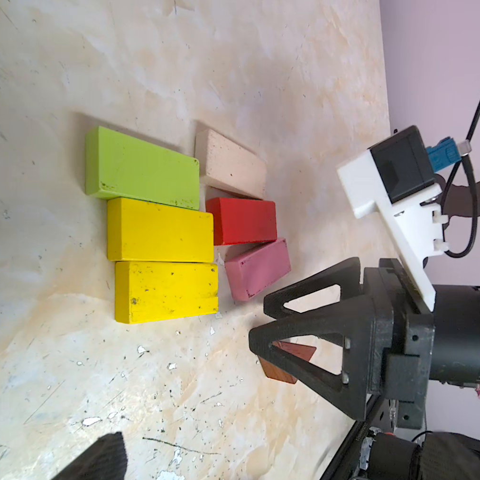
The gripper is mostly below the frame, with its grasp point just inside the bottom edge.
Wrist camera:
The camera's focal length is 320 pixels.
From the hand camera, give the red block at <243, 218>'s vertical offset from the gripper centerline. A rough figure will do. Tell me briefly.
Moving 2 cm up aligns it.
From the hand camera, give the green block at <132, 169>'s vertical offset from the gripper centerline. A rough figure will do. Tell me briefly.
Moving 6 cm up aligns it.
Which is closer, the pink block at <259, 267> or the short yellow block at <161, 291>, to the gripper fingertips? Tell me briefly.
It's the short yellow block.
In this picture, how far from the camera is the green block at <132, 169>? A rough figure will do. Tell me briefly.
Roughly 16 cm.
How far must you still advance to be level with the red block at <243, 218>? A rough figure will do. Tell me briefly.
Still 16 cm.
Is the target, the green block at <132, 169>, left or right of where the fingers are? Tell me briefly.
left
